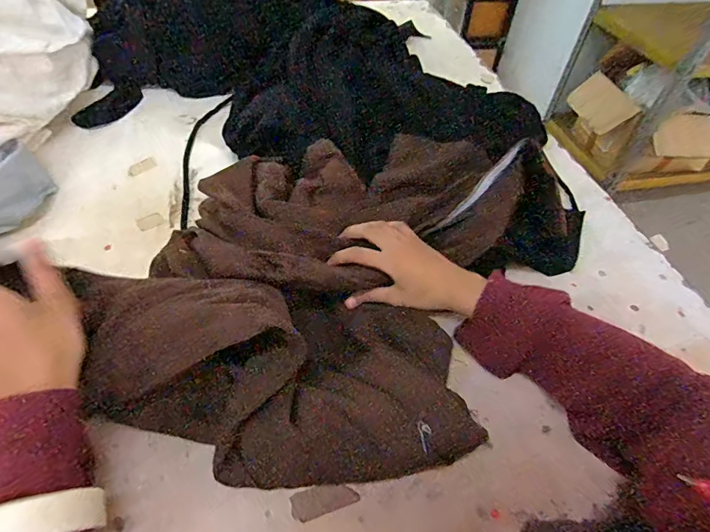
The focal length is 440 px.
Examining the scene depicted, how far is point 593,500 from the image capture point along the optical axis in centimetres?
37.9

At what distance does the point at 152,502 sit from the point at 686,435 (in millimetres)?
448

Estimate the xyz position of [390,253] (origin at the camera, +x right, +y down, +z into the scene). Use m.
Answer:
(0.040, -0.014, 0.486)

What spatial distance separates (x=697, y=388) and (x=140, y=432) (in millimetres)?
486

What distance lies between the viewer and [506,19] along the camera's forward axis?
6.816ft

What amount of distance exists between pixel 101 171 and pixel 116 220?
0.368 ft

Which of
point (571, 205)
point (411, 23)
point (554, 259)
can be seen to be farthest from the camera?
point (411, 23)

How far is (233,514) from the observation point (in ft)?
1.185

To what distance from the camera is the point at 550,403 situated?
433 mm

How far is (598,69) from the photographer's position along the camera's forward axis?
1.593 metres

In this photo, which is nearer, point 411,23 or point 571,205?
point 571,205

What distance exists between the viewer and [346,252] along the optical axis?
0.487 meters

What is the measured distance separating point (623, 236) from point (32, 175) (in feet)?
2.568

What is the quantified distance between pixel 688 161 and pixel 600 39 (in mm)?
535

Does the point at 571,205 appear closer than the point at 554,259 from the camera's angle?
No

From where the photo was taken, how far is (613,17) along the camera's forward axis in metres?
1.517

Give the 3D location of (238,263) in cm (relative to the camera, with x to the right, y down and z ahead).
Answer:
(-11.2, -0.3, 42.9)

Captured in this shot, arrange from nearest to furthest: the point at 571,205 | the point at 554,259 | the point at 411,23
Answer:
the point at 554,259
the point at 571,205
the point at 411,23

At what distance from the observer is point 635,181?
1.815m

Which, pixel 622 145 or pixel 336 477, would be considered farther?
pixel 622 145

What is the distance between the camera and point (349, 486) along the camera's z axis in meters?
0.380

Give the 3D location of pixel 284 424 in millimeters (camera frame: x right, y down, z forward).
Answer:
(-61, 138, 389)

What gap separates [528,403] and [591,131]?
154.8 cm
